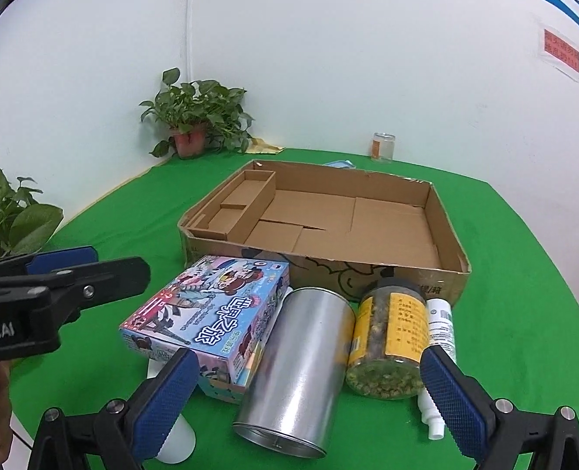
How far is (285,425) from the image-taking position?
0.569 feet

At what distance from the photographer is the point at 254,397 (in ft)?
0.67

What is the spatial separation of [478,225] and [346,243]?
1.415ft

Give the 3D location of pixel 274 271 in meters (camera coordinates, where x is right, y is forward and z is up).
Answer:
(-0.020, 0.346, -0.047)

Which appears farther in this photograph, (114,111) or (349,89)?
(349,89)

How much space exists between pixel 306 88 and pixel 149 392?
1.22 meters

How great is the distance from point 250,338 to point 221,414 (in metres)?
0.11

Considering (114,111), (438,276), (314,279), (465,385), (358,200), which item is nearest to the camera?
(465,385)

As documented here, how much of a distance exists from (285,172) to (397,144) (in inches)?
25.00

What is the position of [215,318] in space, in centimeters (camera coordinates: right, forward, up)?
(-7.6, 25.6, -8.2)

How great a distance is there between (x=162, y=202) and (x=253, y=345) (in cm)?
62.4

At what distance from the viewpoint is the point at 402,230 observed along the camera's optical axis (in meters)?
0.55

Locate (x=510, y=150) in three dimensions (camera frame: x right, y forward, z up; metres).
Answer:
(0.979, 0.873, 0.430)

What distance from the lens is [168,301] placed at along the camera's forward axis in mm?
277

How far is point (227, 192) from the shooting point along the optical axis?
0.59 m

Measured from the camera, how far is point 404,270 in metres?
0.34

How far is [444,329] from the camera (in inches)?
10.74

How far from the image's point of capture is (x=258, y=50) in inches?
39.98

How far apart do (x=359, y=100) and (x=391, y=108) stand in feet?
0.46

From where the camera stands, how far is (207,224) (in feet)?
1.68

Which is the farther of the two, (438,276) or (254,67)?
(254,67)

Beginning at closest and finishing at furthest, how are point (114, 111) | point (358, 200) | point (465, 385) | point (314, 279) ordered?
point (465, 385) < point (314, 279) < point (358, 200) < point (114, 111)

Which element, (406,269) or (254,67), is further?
(254,67)
